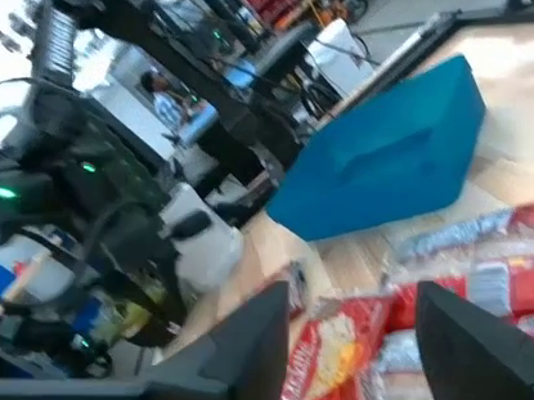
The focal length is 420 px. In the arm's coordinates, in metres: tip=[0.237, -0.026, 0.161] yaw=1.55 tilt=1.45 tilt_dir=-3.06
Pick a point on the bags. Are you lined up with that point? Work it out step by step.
Bags: pixel (349, 318)
Going straight down, the gripper lands: below the image
Error right in the image ≈ -0.095 m
Error up in the image ≈ 0.181 m
Image right, in the arm's axes = (cos(yaw), sin(yaw)) = (cos(1.55), sin(1.55)) = (0.021, 1.000)
Image up, in the arm's axes = (-sin(yaw), cos(yaw)) = (-1.000, 0.021)
Move = error right × image right + error up × image up = -0.095 × (0.021, 1.000) + 0.181 × (-1.000, 0.021) = (-0.183, -0.091) m
New position = tip + move = (0.237, -0.026) + (-0.183, -0.091) = (0.054, -0.117) m
Length of the move = √((-0.183)² + (-0.091)²) = 0.204 m
Lined up (within 0.02 m)? 0.204 ≥ 0.02, so no
